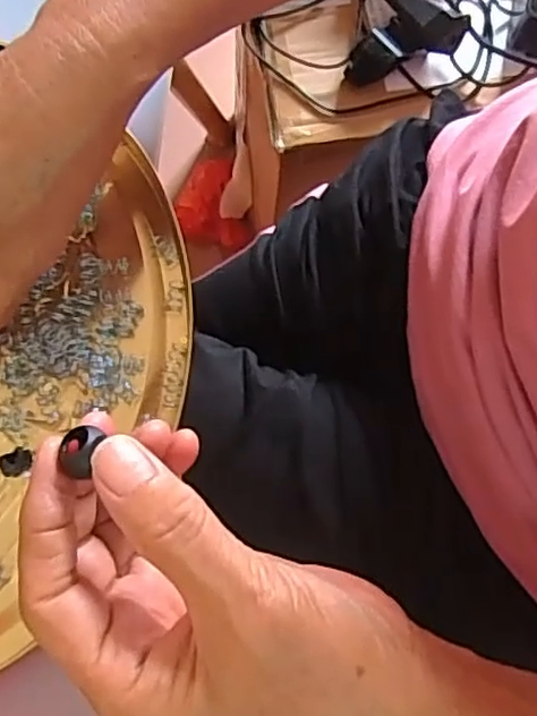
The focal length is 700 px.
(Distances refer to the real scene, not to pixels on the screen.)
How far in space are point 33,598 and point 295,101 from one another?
488 mm

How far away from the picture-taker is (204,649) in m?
0.201

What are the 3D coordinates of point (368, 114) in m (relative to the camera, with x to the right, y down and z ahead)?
(0.085, -0.206, 0.584)

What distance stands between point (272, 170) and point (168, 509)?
0.559 metres

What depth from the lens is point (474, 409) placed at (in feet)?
1.139

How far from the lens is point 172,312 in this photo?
0.304m

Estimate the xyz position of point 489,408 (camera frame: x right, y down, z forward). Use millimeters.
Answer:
(100, 21, 338)

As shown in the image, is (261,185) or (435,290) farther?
(261,185)

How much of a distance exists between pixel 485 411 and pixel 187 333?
5.66 inches

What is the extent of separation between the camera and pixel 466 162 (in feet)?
1.258

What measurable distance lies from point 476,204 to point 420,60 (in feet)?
0.953

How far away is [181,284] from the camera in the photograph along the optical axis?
30.4 centimetres

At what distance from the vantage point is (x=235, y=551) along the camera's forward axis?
0.207 m

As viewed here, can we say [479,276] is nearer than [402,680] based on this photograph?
No

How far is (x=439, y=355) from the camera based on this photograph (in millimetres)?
365

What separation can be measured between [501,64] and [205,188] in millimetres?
476

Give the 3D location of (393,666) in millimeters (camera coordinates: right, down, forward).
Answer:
(34, 84, 213)

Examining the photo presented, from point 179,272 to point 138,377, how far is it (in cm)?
4.9

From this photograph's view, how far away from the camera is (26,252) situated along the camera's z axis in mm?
243

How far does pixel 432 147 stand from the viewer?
0.411 metres

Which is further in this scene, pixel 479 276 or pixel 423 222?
pixel 423 222

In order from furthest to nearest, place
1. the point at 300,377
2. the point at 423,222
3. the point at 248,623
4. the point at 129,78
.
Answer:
the point at 300,377 → the point at 423,222 → the point at 129,78 → the point at 248,623

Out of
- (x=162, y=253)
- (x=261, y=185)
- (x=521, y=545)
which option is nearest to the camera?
(x=162, y=253)
